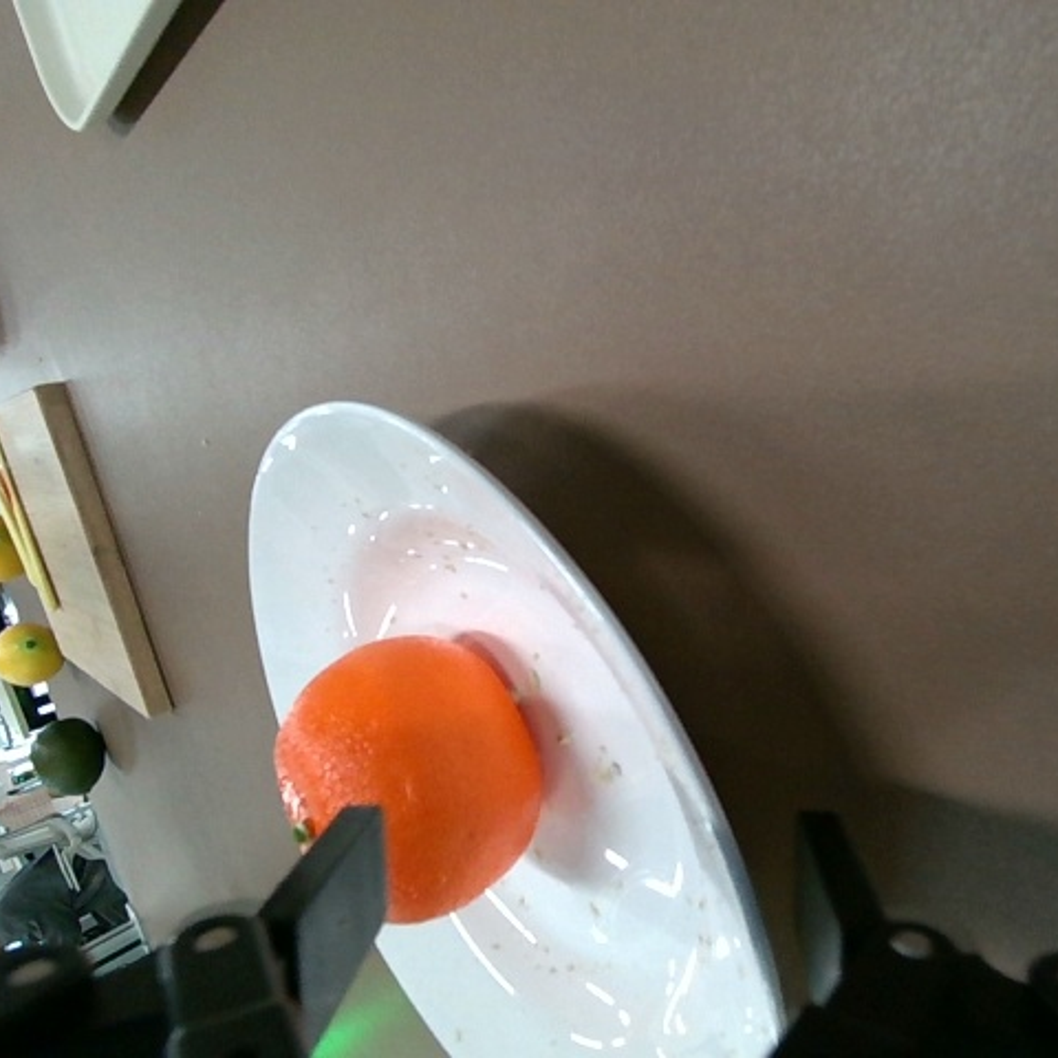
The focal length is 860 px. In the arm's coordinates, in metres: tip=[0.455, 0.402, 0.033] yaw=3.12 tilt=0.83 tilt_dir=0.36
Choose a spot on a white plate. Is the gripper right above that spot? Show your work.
White plate: at (618, 942)
Going straight down, the gripper lands at: (731, 747)
Gap right in the image ≈ -0.033 m
Gap up in the image ≈ -0.081 m
Image right, in the arm's axes = (cos(yaw), sin(yaw)) = (cos(3.12), sin(3.12)) = (-1.000, 0.022)
Image up, in the arm's axes = (-sin(yaw), cos(yaw)) = (-0.022, -1.000)
Move = gap right * image right + gap up * image up = -0.033 * (-1.000, 0.022) + (-0.081) * (-0.022, -1.000) = (0.035, 0.080) m
New position = tip + move = (0.455, 0.402) + (0.035, 0.080) = (0.490, 0.482) m
Distance to move = sqrt(0.035^2 + 0.080^2) = 0.087 m
Lined up (within 0.02 m)? 0.087 >= 0.02, so no
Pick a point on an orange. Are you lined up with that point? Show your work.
Orange: at (408, 726)
Going straight down, the gripper lands at: (731, 747)
Gap right in the image ≈ -0.070 m
Gap up in the image ≈ -0.008 m (measured in the arm's xy plane; from this camera angle, the point appears above the landing spot)
Image right, in the arm's axes = (cos(yaw), sin(yaw)) = (cos(3.12), sin(3.12)) = (-1.000, 0.022)
Image up, in the arm's axes = (-sin(yaw), cos(yaw)) = (-0.022, -1.000)
Move = gap right * image right + gap up * image up = -0.070 * (-1.000, 0.022) + (-0.008) * (-0.022, -1.000) = (0.070, 0.006) m
New position = tip + move = (0.455, 0.402) + (0.070, 0.006) = (0.525, 0.408) m
Distance to move = sqrt(0.070^2 + 0.006^2) = 0.070 m
Lined up (within 0.02 m)? 0.070 >= 0.02, so no
